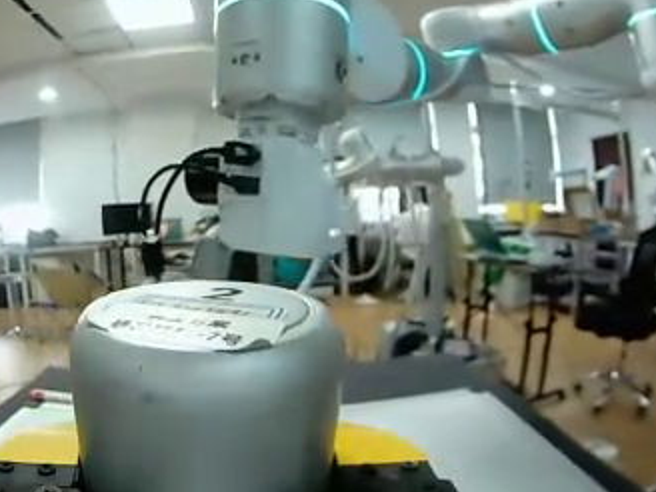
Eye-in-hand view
What is the true 3D distance from the probe near (207, 489) to the point at (455, 31)? Round it. Use a full sentence. -> From the probe near (207, 489) to the point at (455, 31) it is 73 centimeters.
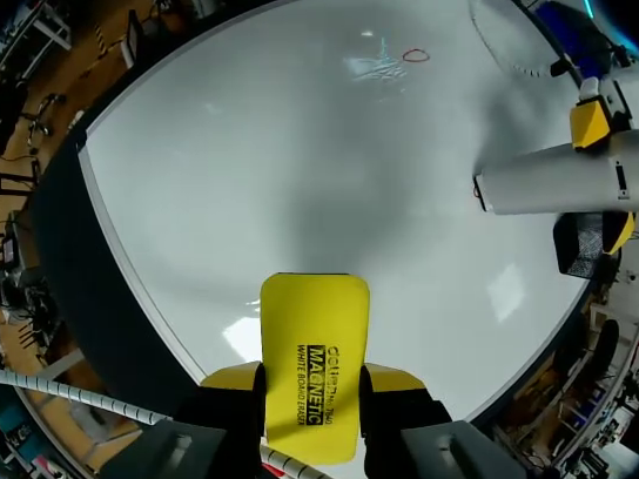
What is the true 3D distance from the point at (193, 305) to the eraser near (315, 325)? Round it. Use a full sentence. -> From the point at (193, 305) to the eraser near (315, 325) it is 14 centimeters.
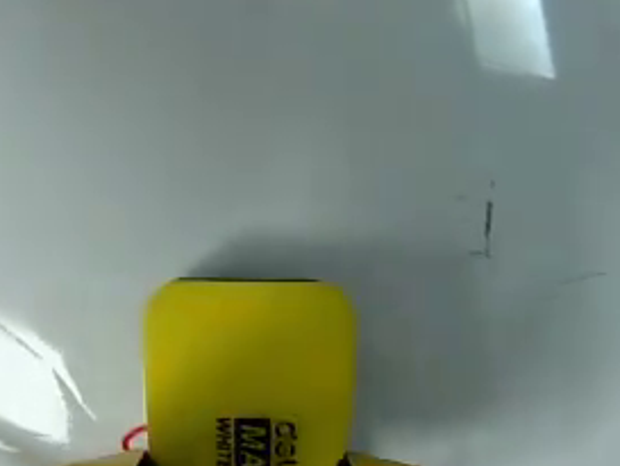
What is the true 3D distance from the point at (500, 333) to the yellow eraser near (250, 355)? Round it. Use a full sentence. -> From the point at (500, 333) to the yellow eraser near (250, 355) it is 9 centimeters.
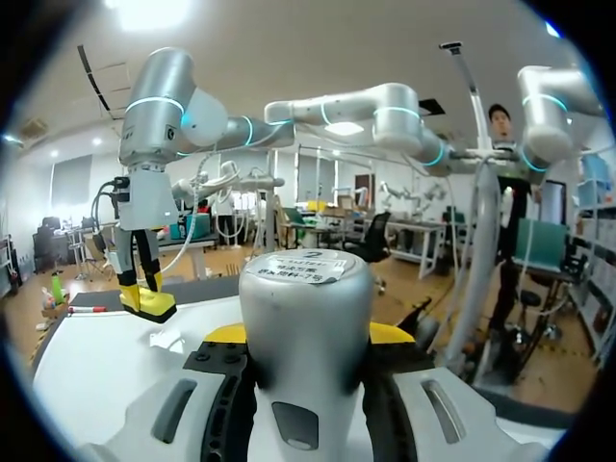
What is the true 3D distance from the point at (352, 73) to the probe near (306, 328)? Round it. Use a full sentence. -> From the point at (352, 73) to the probe near (306, 328) it is 276 centimeters.
